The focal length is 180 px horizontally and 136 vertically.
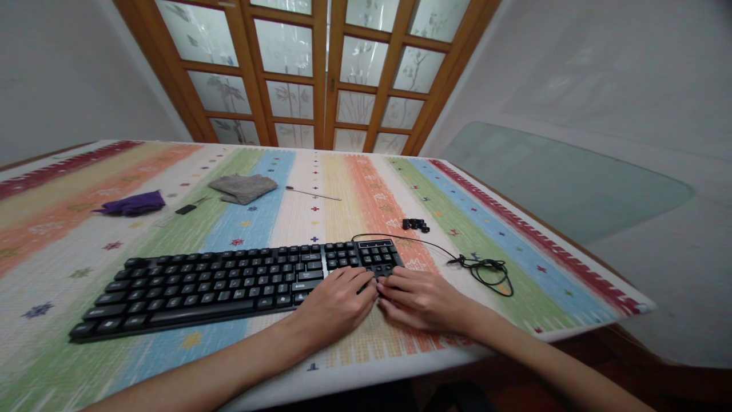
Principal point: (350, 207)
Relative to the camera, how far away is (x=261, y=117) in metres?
1.721

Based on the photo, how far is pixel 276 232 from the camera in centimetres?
38.1

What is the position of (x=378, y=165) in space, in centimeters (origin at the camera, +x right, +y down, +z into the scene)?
(11.7, -23.1, 74.4)

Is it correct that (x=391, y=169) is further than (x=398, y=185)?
Yes

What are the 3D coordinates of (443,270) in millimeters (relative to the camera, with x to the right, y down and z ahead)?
(185, 165, 352)

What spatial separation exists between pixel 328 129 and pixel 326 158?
1.466m

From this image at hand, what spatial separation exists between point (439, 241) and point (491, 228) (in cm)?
18.9

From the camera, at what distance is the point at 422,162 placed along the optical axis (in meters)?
0.843

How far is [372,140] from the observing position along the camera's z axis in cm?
213.6

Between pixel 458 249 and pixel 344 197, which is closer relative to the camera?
pixel 458 249

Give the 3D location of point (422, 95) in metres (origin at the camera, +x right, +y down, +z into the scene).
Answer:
(0.717, -1.472, 1.765)

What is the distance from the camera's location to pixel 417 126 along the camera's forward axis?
201.9 centimetres

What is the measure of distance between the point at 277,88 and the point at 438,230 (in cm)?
207.9

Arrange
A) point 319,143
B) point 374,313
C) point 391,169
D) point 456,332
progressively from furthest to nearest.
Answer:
1. point 319,143
2. point 391,169
3. point 374,313
4. point 456,332

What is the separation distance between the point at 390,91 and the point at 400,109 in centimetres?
22.7

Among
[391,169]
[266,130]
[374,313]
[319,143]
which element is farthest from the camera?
[319,143]

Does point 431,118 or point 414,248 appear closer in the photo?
point 414,248

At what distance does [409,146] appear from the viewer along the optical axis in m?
2.225

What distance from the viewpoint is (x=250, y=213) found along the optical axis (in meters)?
0.416

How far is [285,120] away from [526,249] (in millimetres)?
2211

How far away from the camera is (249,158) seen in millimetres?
656

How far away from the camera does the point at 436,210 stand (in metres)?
0.523

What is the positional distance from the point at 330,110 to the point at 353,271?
6.821 ft
